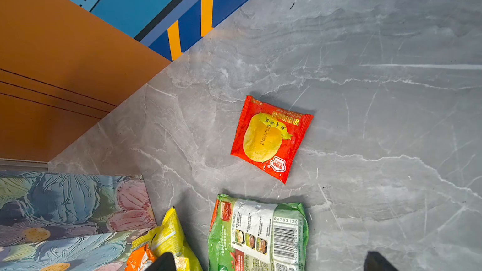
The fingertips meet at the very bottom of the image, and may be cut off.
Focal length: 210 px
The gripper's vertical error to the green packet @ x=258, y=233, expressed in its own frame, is 11.9 centimetres down.
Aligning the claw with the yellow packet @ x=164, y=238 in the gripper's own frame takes 15.2 centimetres to the left and 16.0 centimetres down.
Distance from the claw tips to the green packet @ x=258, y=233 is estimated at 17.1 centimetres.
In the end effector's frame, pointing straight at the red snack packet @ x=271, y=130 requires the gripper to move down.
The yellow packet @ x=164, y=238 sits 26.6 centimetres from the gripper's fingertips.
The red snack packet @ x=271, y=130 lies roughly 19.2 centimetres from the fingertips.
